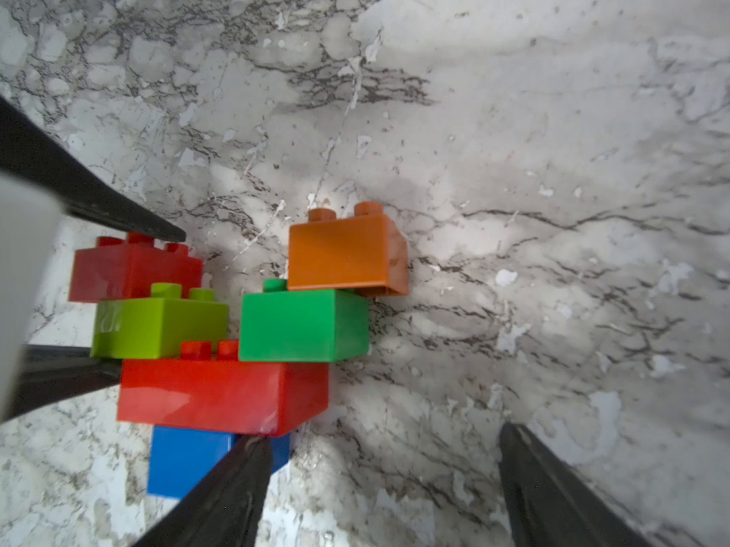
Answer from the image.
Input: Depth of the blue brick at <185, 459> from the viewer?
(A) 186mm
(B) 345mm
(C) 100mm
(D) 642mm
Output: (C) 100mm
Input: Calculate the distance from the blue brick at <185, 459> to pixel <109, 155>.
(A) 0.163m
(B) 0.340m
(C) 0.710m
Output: (A) 0.163m
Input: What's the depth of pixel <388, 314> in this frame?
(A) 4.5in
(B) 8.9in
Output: (A) 4.5in
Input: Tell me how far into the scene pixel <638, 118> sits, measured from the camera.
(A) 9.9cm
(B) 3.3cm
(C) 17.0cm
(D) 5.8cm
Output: (A) 9.9cm
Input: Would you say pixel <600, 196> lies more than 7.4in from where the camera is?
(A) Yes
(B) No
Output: (B) No
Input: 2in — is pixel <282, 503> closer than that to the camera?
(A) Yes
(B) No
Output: (B) No
